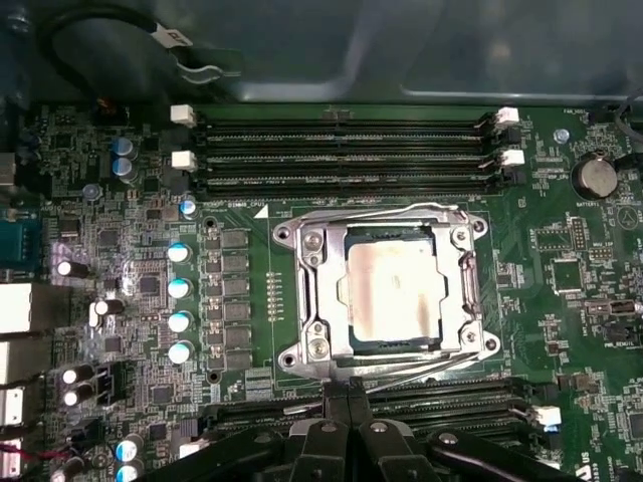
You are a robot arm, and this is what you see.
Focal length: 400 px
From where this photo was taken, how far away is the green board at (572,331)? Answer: Approximately 19.2 cm.
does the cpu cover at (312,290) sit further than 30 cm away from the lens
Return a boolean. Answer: False
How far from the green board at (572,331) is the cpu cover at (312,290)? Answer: Straight line: 12.9 cm.
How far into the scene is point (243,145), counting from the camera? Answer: Roughly 18.0 cm.
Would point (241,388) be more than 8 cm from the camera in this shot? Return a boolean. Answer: True
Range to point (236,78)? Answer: The camera is 17.4 cm from point (236,78).
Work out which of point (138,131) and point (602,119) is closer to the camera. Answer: Point (138,131) sits closer.
